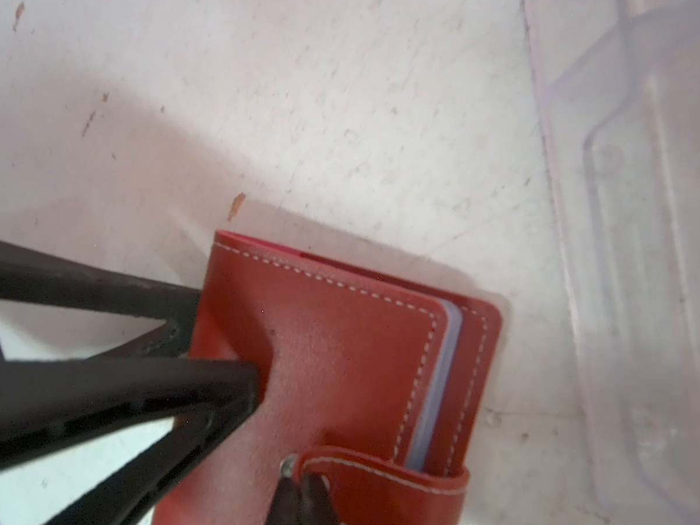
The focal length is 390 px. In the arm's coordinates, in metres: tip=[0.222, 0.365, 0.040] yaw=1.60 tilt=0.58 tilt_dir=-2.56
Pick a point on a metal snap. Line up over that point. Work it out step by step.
Metal snap: at (289, 466)
Where the gripper would land: (319, 451)
Offset right in the picture ≈ -0.003 m
Offset up in the picture ≈ 0.003 m
Picture right, in the arm's axes = (cos(yaw), sin(yaw)) = (cos(1.60), sin(1.60)) = (-0.029, 1.000)
Picture up, in the arm's axes = (-sin(yaw), cos(yaw)) = (-1.000, -0.029)
Move = offset right · picture right + offset up · picture up = -0.003 · (-0.029, 1.000) + 0.003 · (-1.000, -0.029) = (-0.003, -0.003) m
Goal = tip + move = (0.222, 0.365) + (-0.003, -0.003) = (0.219, 0.362) m
Length of the move = √((-0.003)² + (-0.003)²) = 0.004 m
Lined up already (within 0.02 m)? 0.004 < 0.02, so yes
